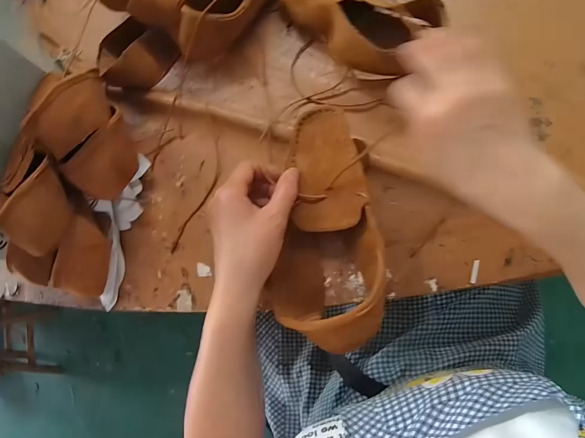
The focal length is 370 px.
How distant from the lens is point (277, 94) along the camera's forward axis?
1.313 feet

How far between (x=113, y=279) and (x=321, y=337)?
27.6 cm

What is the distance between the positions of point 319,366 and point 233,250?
0.24 meters

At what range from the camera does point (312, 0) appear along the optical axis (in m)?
0.35

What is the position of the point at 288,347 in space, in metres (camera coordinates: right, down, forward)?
(-0.011, 0.183, 0.501)

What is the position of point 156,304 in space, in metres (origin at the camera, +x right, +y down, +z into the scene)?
(-0.169, 0.104, 0.414)

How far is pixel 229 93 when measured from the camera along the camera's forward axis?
1.368 ft

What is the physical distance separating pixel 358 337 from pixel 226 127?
26.3 cm

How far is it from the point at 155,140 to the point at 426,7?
0.36 m

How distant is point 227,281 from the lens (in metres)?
0.31

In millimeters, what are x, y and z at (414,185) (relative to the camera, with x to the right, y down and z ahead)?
(123, -33, 353)

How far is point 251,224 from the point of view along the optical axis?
0.32 m

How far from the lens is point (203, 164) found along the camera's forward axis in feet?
1.38

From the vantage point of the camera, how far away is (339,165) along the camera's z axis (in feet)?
1.11

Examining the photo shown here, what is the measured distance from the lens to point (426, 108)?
0.743 feet

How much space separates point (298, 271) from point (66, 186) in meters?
0.28

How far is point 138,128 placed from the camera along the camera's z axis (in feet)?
1.45
